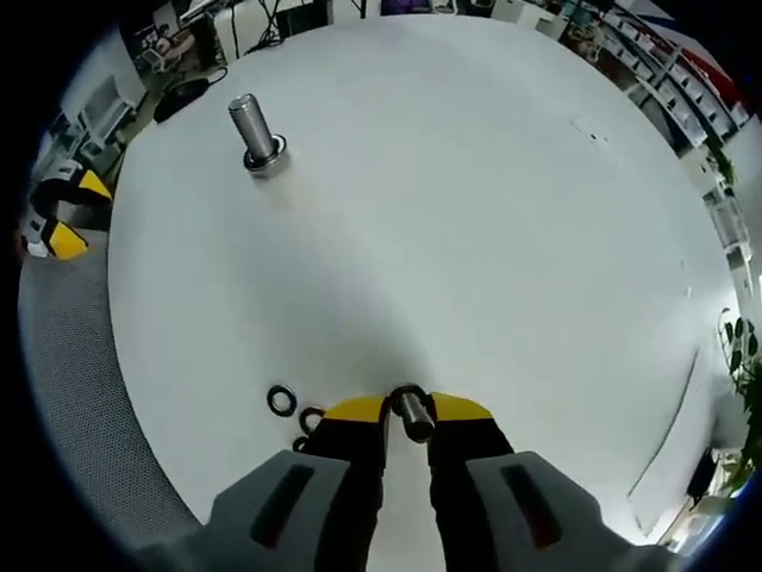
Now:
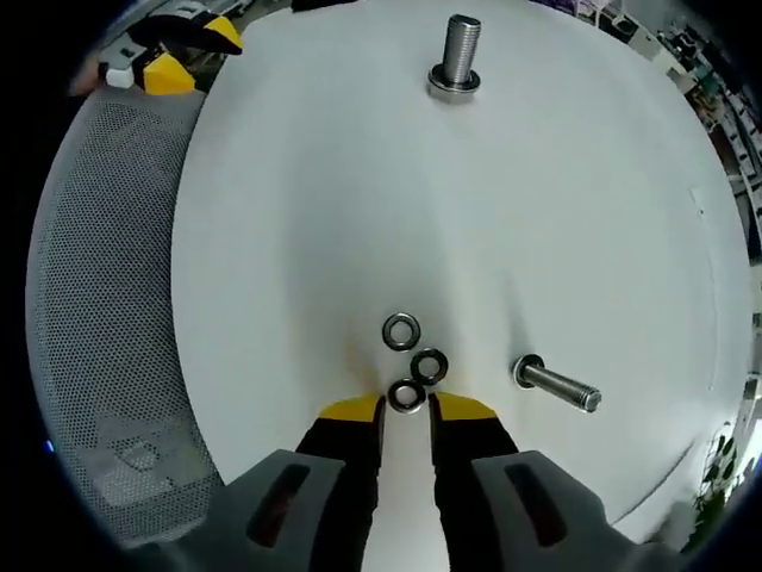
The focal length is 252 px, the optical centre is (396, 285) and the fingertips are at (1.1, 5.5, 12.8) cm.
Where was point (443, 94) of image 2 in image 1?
[261, 173]
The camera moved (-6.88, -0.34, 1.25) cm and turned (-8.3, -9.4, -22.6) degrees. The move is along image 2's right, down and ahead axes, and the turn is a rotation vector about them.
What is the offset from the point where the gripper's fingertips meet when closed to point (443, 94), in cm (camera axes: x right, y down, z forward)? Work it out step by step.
In image 1: (261, 173)
Lens distortion: too large to triangulate
Depth ≈ 13.5 cm
Right of the camera ≈ 3.2 cm
Down from the camera ≈ -13.2 cm
From the fingertips = (right, down, depth) - fingertips = (3.2, -13.2, 13.5) - (1.1, 5.5, 12.8) = (2.1, -18.7, 0.7) cm
If I closed now, would that point be between the fingertips? no
